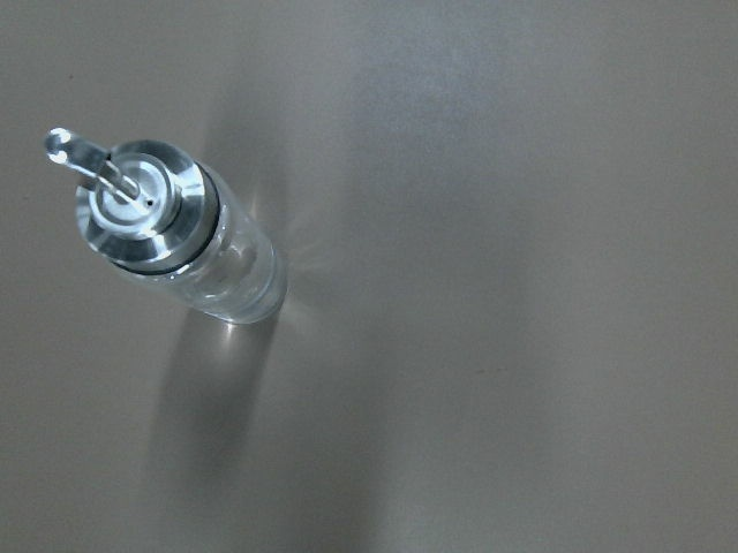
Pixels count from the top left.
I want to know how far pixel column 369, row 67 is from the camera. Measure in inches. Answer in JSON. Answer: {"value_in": 15.4}
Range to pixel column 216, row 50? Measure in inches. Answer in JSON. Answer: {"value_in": 15.5}
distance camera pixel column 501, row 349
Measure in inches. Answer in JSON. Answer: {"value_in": 14.1}
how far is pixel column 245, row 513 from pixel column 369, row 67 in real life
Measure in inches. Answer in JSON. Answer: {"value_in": 12.6}
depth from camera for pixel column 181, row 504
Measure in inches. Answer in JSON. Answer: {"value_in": 13.7}
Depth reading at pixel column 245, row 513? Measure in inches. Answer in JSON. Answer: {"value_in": 13.6}
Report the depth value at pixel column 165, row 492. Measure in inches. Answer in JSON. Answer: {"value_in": 13.7}
